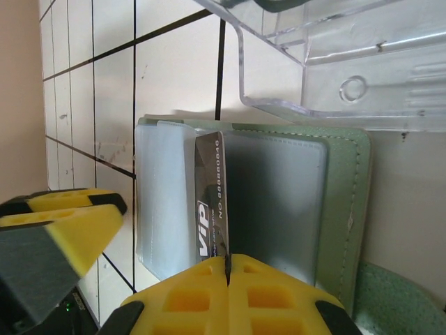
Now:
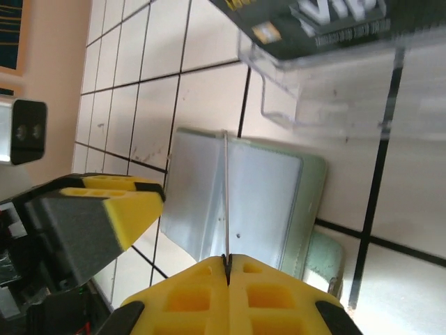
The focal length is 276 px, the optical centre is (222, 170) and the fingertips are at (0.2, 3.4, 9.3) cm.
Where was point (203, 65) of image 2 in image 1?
[160, 27]
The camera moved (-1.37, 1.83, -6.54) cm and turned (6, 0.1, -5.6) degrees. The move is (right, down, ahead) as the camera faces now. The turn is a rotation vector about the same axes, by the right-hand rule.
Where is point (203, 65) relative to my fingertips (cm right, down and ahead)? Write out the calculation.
Same point in image 1: (160, 27)
Lens distortion: small
With the camera's turn undone = (160, 27) rotated by (-6, -0.1, 5.6) degrees = (175, 57)
Parallax in x = 175 − 203 = -28 px
Pixels from centre = 175 − 222 = -47 px
Depth = (focal length × move right − pixels from centre × move ahead) ÷ parallax = (276 × (-1.37) − (-47) × (-6.54)) ÷ (-28) = (-378.12 − 307.38) ÷ (-28) = -685.5 ÷ (-28) = 24.5 cm
Right of the camera = (x − centre x) × depth ÷ focal length = (203 − 222) × 24.5 ÷ 276 = -1.7 cm
Down from the camera = (y − centre y) × depth ÷ focal length = (65 − 170) × 24.5 ÷ 276 = -9.3 cm
From the fingertips = (right, down, depth) − fingertips = (-1.7, -9.3, 24.5) − (0.2, 3.4, 9.3) = (-1.9, -12.7, 15.2) cm
If I closed now, would that point be between the fingertips? no
